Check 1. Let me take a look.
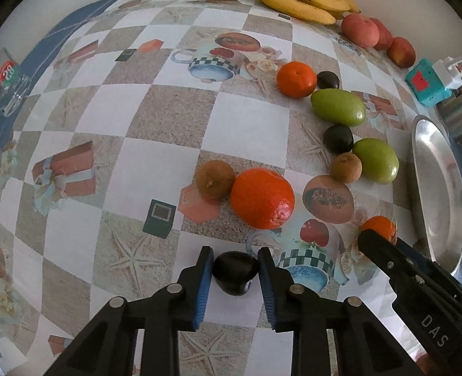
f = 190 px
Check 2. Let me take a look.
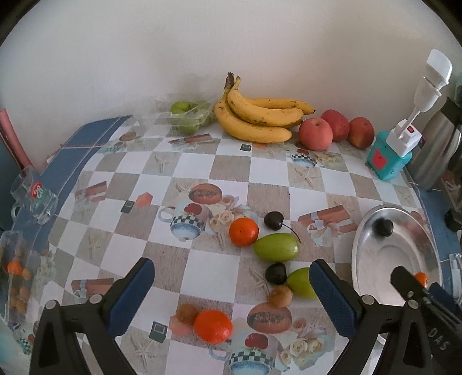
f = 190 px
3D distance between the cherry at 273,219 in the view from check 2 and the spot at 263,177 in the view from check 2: 0.090 m
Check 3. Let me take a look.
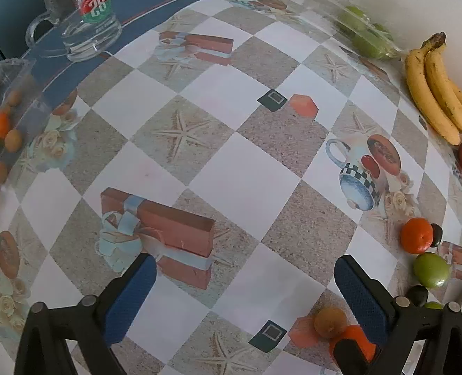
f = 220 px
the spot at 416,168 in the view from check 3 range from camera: 0.186 m
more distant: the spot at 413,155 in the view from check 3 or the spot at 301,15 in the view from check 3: the spot at 301,15 in the view from check 3
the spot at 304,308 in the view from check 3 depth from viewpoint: 0.139 m
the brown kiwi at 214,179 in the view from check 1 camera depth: 0.119 m
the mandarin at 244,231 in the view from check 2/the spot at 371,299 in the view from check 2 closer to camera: the spot at 371,299 in the view from check 2
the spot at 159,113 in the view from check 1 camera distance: 0.150 m
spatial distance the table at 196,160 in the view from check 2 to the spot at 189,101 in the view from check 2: 0.216 m
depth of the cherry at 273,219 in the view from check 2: 0.241 m
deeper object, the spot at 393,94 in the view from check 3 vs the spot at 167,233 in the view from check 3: the spot at 393,94 in the view from check 3
